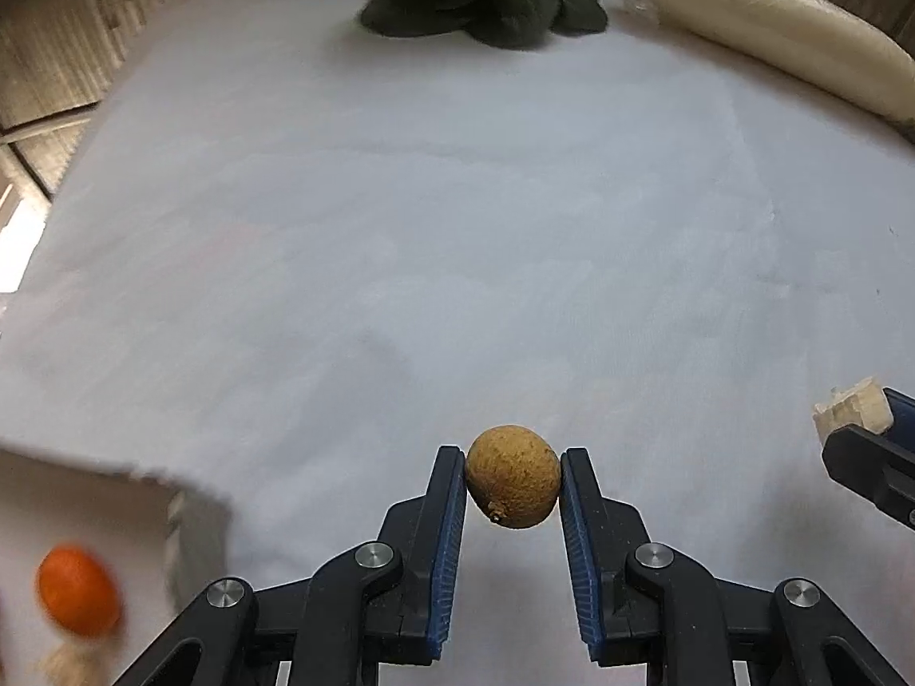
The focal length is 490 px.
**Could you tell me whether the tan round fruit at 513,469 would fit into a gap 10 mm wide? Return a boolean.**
False

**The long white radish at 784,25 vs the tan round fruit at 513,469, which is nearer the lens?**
tan round fruit

